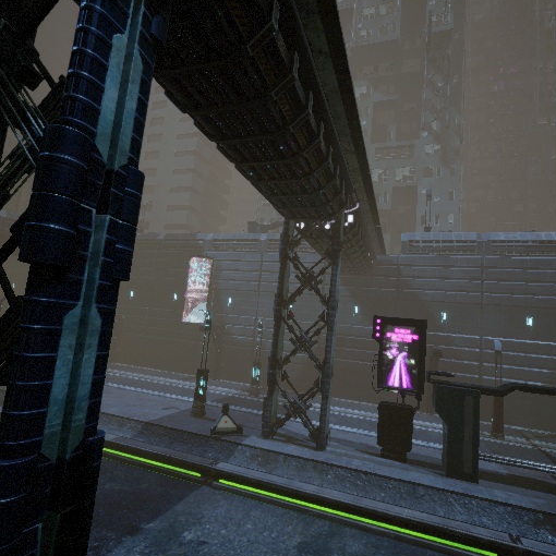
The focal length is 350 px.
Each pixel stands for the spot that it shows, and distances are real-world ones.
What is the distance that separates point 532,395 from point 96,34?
98.5 ft

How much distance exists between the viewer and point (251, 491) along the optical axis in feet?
41.3

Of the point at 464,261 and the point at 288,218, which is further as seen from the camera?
the point at 464,261

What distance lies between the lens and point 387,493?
41.3 ft

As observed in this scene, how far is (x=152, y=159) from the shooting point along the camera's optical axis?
57850mm

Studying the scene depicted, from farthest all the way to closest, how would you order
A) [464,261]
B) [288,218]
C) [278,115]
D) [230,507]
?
[464,261] → [288,218] → [230,507] → [278,115]

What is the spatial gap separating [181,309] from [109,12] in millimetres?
32407

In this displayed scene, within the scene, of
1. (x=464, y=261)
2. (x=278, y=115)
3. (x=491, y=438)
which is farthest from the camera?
(x=464, y=261)

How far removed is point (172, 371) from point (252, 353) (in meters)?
8.70

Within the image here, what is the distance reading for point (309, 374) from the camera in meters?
29.3

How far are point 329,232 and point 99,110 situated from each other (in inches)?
540

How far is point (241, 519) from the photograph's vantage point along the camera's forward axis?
1105 centimetres

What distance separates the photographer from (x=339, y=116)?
11.5 metres

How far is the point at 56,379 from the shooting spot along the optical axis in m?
3.27

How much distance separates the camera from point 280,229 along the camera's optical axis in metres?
48.0

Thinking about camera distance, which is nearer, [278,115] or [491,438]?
[278,115]

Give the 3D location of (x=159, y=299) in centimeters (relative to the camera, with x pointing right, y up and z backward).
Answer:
(-1209, -219, -3566)

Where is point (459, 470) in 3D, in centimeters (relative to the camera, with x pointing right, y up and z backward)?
(699, -741, -1329)

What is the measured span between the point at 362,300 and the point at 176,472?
64.6 feet

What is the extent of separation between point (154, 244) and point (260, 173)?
1101 inches

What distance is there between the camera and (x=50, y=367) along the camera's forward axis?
3.22 m

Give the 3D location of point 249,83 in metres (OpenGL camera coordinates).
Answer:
(-0.62, 4.20, -7.61)

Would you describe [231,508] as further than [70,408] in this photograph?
Yes
